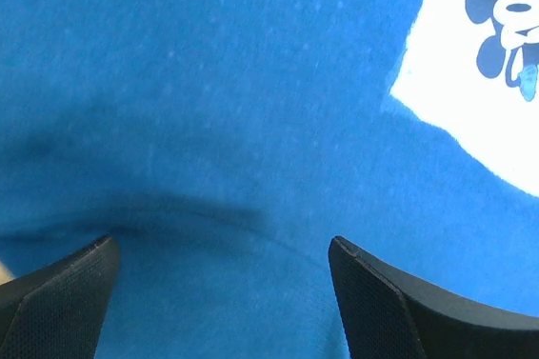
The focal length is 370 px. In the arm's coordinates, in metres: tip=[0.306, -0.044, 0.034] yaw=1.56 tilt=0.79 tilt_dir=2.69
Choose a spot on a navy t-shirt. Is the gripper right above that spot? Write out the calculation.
Navy t-shirt: at (215, 109)
Going straight down, the gripper lands at: (202, 232)
Offset right in the image ~ 0.006 m
Offset up in the image ~ 0.054 m
Image right, in the arm's axes = (cos(yaw), sin(yaw)) = (cos(1.56), sin(1.56)) = (0.011, 1.000)
Image up, in the arm's axes = (-sin(yaw), cos(yaw)) = (-1.000, 0.011)
Move = offset right * image right + offset up * image up = 0.006 * (0.011, 1.000) + 0.054 * (-1.000, 0.011) = (-0.054, 0.007) m
Target = tip + move = (0.306, -0.044) + (-0.054, 0.007) = (0.252, -0.037) m
Distance to move = sqrt((-0.054)**2 + 0.007**2) = 0.054 m
Lined up (within 0.02 m)? 0.054 >= 0.02, so no
